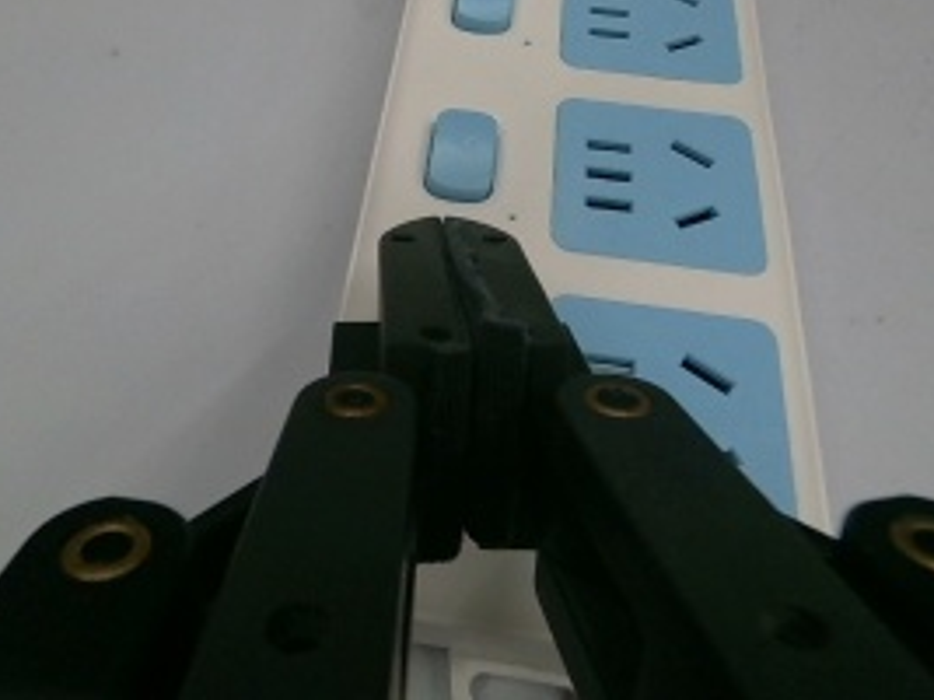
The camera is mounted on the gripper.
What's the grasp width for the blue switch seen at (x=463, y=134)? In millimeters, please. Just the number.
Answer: 11
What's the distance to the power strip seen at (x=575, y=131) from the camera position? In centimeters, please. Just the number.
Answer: 13.7
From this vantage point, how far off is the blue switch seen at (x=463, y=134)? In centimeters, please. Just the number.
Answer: 13.3
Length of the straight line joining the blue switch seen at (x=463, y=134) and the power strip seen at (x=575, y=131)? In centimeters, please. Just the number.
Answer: 2.1
